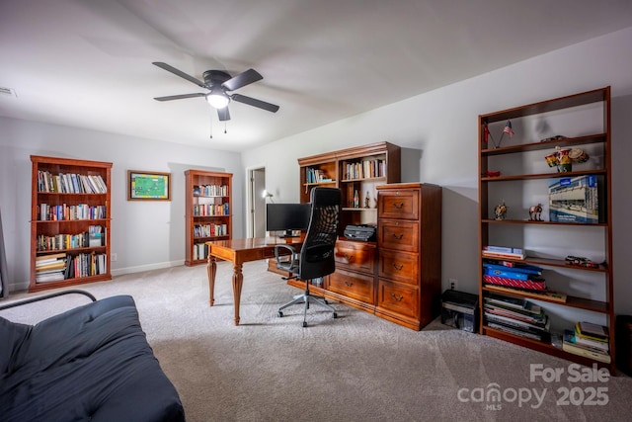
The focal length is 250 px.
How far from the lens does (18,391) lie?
105 cm

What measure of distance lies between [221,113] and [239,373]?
101 inches

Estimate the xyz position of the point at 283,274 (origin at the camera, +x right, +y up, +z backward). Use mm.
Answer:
(-553, -1088, -4352)

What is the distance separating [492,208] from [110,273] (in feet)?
18.1

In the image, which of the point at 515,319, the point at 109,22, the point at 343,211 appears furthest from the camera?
the point at 343,211

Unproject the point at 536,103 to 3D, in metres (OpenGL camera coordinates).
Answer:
(1.79, 0.88, -2.05)

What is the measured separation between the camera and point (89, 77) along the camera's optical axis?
2541 mm

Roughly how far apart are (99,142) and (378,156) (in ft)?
15.2

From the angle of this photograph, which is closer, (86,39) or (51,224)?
(86,39)

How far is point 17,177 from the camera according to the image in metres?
3.67

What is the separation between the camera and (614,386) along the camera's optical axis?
167cm

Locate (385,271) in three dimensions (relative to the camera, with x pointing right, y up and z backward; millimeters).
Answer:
(752, -651, -2730)

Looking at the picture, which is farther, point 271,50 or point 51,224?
point 51,224

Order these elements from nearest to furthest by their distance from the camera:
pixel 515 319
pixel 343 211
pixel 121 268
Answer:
pixel 515 319 → pixel 343 211 → pixel 121 268

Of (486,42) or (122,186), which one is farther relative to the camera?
(122,186)

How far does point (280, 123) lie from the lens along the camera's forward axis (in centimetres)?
403

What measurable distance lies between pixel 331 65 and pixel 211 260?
2.49 metres

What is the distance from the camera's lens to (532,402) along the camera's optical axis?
157 cm

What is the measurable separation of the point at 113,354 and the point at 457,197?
3068 mm

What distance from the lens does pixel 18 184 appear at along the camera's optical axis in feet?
12.1

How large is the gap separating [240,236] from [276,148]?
2.30 m

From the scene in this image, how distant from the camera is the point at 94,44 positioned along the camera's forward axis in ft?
6.68

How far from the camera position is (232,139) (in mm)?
4945
